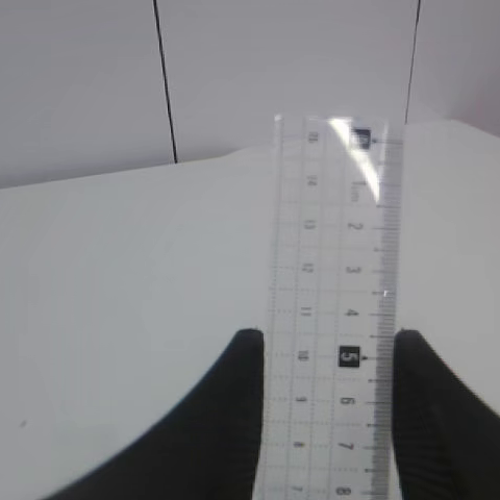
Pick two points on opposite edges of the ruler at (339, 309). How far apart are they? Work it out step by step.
Physical size ≈ 2.8 cm
Edges: (269, 307), (394, 311)
Size in the image = sqrt((394 - 269)^2 + (311 - 307)^2) = 125 px
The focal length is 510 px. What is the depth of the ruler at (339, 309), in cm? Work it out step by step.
Depth = focal length * physical size / size in the image = 510 * 2.8 / 125 = 11.4 cm
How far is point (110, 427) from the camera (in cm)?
33.0
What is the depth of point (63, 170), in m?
0.68
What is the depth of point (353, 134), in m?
0.12
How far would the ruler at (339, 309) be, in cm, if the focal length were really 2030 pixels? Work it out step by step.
Depth = focal length * physical size / size in the image = 2030 * 2.8 / 125 = 45.5 cm
